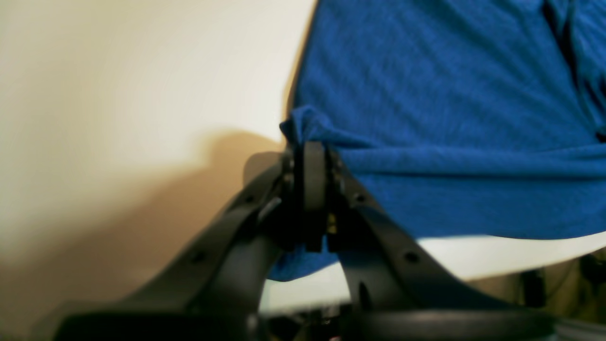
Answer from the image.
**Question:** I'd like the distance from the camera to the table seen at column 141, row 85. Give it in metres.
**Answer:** 0.145

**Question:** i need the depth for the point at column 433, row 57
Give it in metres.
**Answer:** 0.194

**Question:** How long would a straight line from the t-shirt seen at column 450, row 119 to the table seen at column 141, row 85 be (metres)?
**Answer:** 0.204

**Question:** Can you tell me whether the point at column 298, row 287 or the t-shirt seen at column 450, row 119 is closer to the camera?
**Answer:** point at column 298, row 287

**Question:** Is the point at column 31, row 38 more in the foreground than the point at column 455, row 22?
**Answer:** yes

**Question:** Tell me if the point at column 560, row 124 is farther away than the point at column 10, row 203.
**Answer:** yes

